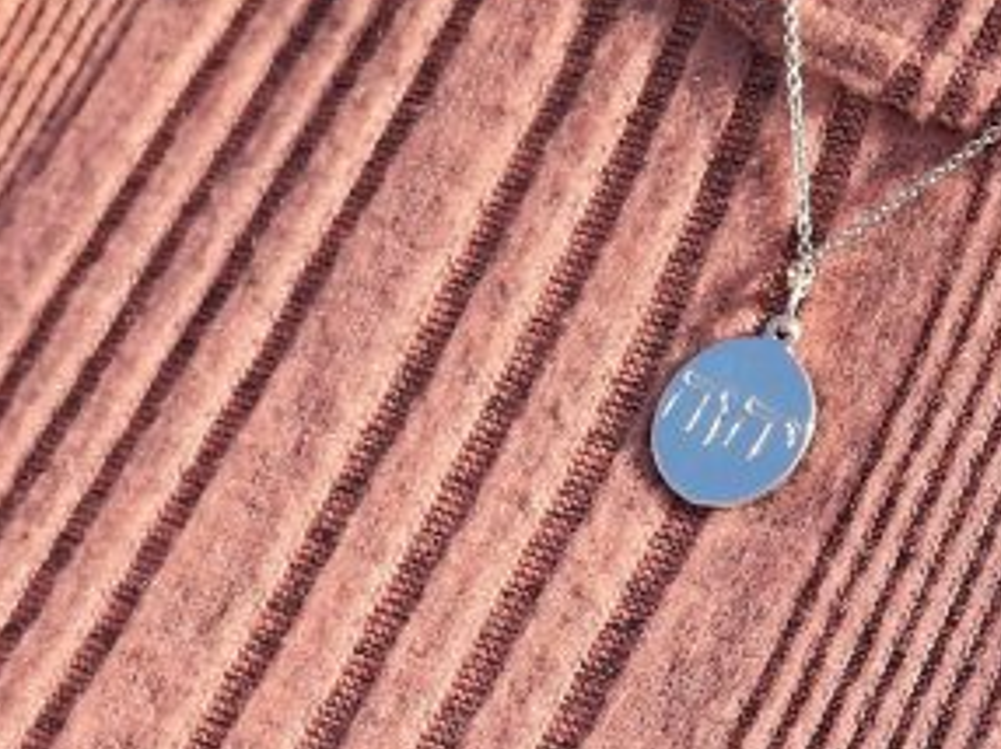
point x=708, y=145–the round blue pendant seen at x=733, y=421 distance	3.1 centimeters
straight-line distance point x=852, y=397 to point x=656, y=33	4.7 centimeters
point x=852, y=397 distance from viewpoint	52.3 centimeters
